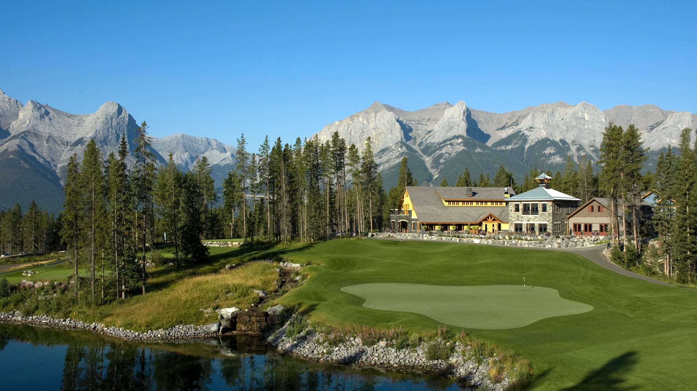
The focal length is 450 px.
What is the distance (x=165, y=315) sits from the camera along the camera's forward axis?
31078 millimetres

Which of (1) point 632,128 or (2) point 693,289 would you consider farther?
(1) point 632,128

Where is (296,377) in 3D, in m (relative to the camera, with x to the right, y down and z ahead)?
(-2.41, 8.47, 21.06)

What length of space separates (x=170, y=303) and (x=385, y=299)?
15752 mm

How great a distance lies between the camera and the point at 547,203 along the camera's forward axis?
64562mm

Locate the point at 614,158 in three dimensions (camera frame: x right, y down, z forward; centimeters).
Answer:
(3112, -433, 5278)

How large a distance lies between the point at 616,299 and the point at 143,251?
35.6m

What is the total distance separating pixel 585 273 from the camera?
37625mm

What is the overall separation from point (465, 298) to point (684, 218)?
28406mm

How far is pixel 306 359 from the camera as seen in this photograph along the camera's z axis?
23438 millimetres

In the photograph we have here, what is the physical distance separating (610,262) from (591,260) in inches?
71.9

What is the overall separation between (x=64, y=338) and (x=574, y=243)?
169 feet

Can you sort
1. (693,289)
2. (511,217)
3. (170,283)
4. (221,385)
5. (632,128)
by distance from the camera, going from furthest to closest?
(511,217) > (632,128) > (170,283) > (693,289) > (221,385)

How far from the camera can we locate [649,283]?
109 ft

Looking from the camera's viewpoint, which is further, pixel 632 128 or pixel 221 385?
pixel 632 128

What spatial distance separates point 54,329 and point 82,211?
11048 millimetres

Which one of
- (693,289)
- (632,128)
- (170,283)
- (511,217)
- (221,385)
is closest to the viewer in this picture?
(221,385)

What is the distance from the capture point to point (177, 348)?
87.2 ft

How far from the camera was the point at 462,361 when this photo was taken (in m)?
20.6

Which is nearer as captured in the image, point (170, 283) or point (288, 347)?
point (288, 347)

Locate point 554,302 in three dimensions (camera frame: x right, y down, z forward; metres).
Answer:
(13.00, 6.74, 28.41)

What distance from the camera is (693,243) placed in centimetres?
4294

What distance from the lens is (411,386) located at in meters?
19.4
